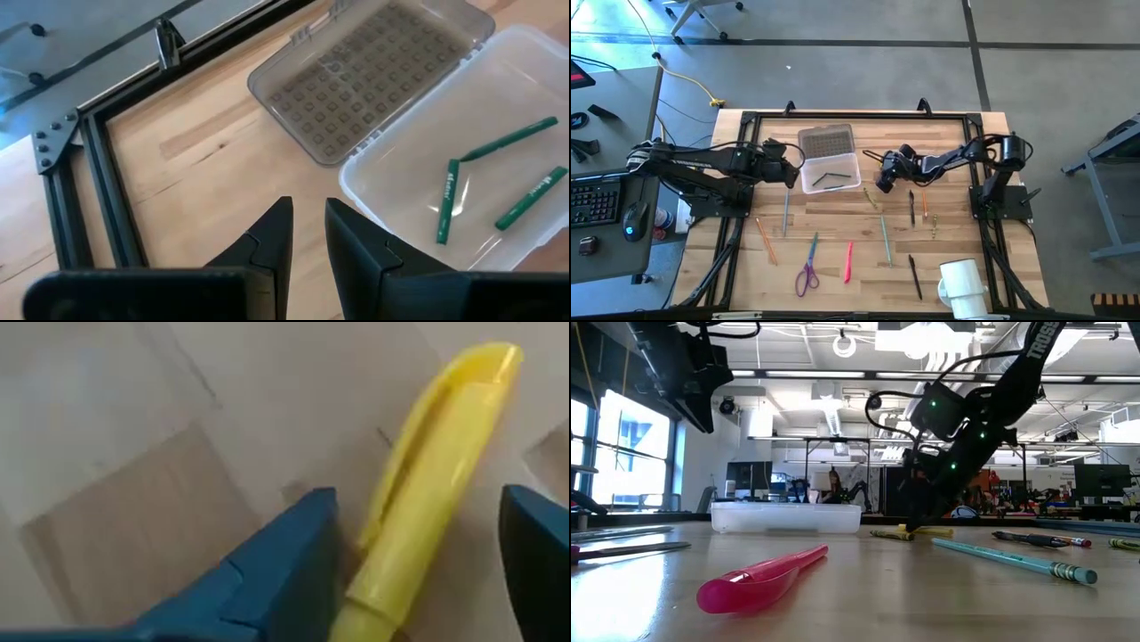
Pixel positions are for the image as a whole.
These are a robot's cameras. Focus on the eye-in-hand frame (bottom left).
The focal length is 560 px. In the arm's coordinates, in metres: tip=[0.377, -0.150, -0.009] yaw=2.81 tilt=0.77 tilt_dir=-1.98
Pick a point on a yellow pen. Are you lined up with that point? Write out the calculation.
Yellow pen: at (419, 496)
Spot straight below the gripper: (416, 507)
Gap right in the image ≈ 0.001 m
Gap up in the image ≈ 0.001 m
Image right, in the arm's axes = (cos(yaw), sin(yaw)) = (cos(2.81), sin(2.81)) = (-0.946, 0.326)
Image up, in the arm's axes = (-sin(yaw), cos(yaw)) = (-0.326, -0.946)
Move = gap right * image right + gap up * image up = 0.001 * (-0.946, 0.326) + 0.001 * (-0.326, -0.946) = (-0.001, -0.001) m
Target = tip + move = (0.377, -0.150) + (-0.001, -0.001) = (0.376, -0.151) m
Length of the move = sqrt((-0.001)^2 + (-0.001)^2) = 0.001 m
Lined up (within 0.02 m)? 0.001 < 0.02, so yes
